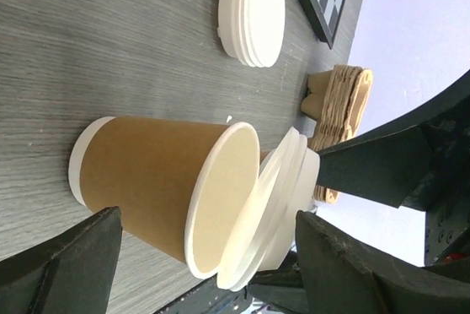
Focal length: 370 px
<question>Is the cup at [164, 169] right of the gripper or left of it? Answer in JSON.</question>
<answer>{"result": "left"}</answer>
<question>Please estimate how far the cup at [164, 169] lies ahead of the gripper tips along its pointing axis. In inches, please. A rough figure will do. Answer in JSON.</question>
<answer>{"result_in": 1}</answer>
